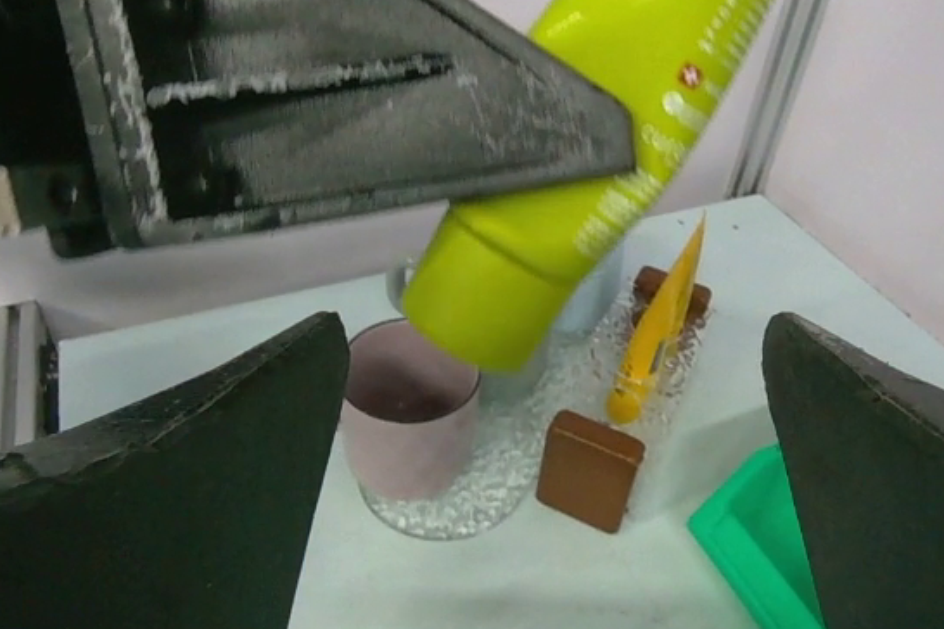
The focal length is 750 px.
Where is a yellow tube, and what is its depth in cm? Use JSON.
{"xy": [652, 16], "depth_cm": 12.5}
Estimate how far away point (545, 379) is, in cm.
58.9
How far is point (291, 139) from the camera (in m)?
0.126
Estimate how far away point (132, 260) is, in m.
0.606
